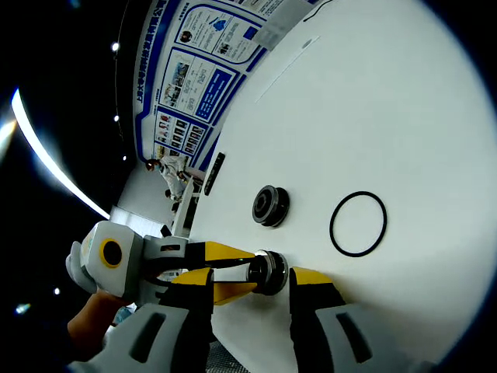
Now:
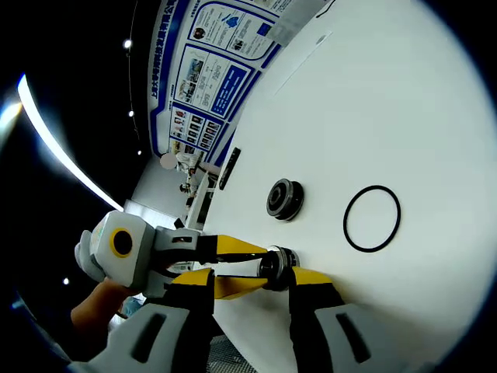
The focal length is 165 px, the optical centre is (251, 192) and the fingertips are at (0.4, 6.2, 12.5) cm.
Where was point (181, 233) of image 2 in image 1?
[169, 241]
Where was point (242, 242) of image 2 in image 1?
[230, 248]
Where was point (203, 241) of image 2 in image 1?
[191, 248]
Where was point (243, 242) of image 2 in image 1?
[230, 247]
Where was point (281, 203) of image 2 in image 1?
[267, 210]
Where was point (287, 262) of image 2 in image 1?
[276, 265]
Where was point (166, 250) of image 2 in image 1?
[155, 259]
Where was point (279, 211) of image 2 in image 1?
[265, 218]
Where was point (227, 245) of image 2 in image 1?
[215, 251]
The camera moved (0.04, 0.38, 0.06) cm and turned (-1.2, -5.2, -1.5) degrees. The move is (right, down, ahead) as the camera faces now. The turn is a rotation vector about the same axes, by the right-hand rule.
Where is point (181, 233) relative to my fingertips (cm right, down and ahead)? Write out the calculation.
Same point in image 1: (169, 241)
Lens distortion: too large to triangulate
Estimated depth ≈ 16.2 cm
Right of the camera ≈ -7.6 cm
Down from the camera ≈ 4.4 cm
From the fingertips = (right, down, depth) − fingertips = (-7.6, 4.4, 16.2) − (0.4, 6.2, 12.5) = (-8.0, -1.8, 3.7) cm
Between the fingers? no
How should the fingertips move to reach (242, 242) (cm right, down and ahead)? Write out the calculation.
Same point in image 1: (230, 248)
Lens distortion: small
With the camera's turn undone = (230, 248) rotated by (1.2, 5.2, 1.5) degrees = (244, 243)
Disparity in x = 244 − 242 = 2 px, too small to triangulate
Estimated depth ≈ 14.8 cm
Right of the camera ≈ -0.8 cm
Down from the camera ≈ 4.7 cm
From the fingertips = (right, down, depth) − fingertips = (-0.8, 4.7, 14.8) − (0.4, 6.2, 12.5) = (-1.2, -1.5, 2.3) cm
Between the fingers? no
